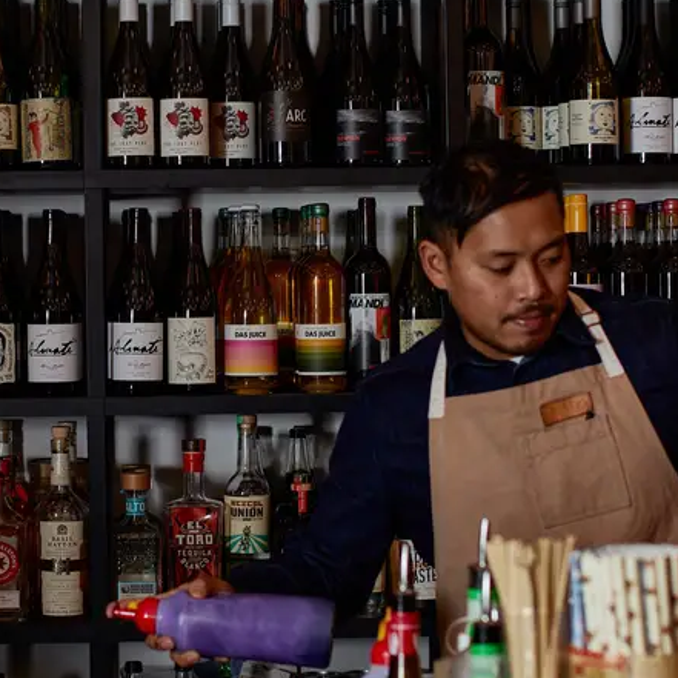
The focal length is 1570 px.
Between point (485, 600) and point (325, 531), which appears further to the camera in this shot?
point (325, 531)

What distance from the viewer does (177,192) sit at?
256 cm

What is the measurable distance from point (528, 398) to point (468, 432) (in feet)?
0.26

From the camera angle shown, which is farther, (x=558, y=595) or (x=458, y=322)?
(x=458, y=322)

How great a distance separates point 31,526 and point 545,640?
141 centimetres

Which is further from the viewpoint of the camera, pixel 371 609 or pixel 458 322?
pixel 371 609

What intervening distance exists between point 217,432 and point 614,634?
4.92 ft

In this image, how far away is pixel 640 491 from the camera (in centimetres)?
182

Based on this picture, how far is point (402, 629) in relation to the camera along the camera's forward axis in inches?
49.4

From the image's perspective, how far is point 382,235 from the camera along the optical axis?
261 cm

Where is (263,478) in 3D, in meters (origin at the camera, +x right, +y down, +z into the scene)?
(-0.12, 0.22, 2.51)

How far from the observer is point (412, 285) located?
2.59 m

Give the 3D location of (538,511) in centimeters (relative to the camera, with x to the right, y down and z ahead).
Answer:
(23, 20, 182)

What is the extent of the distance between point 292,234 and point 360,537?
82 centimetres

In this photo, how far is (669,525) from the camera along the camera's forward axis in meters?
1.82

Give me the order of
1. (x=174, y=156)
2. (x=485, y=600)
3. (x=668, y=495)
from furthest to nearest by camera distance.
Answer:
(x=174, y=156), (x=668, y=495), (x=485, y=600)

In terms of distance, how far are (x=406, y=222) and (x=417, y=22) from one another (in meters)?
0.34

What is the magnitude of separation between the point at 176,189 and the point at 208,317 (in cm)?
21

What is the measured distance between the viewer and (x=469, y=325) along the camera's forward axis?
1.84m

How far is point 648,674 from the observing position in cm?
118

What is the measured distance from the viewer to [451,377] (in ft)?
6.21

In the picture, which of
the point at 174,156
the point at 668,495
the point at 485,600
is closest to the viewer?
the point at 485,600

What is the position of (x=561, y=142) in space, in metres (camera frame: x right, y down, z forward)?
(0.35, -0.31, 2.48)
